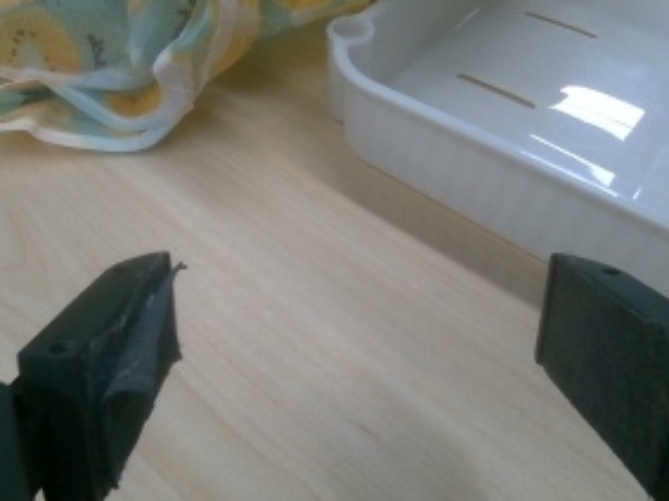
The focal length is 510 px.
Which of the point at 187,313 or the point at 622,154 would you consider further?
the point at 622,154

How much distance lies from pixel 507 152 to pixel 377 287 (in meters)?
0.055

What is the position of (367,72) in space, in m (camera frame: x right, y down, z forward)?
(0.011, -0.062, 0.179)

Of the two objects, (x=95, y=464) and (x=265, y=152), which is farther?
(x=265, y=152)

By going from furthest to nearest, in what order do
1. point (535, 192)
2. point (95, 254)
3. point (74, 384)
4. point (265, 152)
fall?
point (265, 152) > point (95, 254) > point (535, 192) > point (74, 384)

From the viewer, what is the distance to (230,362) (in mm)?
147

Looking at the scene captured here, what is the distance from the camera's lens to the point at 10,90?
0.202 m

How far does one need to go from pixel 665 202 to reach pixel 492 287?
0.077 m

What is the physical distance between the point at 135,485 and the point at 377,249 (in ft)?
0.322

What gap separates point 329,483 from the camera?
12.9 cm

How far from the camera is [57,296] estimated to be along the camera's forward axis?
0.157 metres

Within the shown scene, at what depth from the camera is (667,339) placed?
0.070 metres

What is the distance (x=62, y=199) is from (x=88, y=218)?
0.048 ft

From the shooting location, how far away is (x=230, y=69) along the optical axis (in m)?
0.224

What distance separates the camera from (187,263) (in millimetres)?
166

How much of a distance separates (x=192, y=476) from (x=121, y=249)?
78 mm

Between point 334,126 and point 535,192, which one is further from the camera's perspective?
point 334,126

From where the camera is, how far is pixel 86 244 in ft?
0.554

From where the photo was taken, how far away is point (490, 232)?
0.576ft

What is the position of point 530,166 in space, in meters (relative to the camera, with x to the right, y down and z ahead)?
(0.052, -0.022, 0.139)

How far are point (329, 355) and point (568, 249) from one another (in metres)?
0.077

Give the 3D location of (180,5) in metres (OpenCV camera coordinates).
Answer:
(-0.056, -0.088, 0.181)

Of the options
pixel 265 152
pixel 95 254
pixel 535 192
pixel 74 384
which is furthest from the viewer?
pixel 265 152
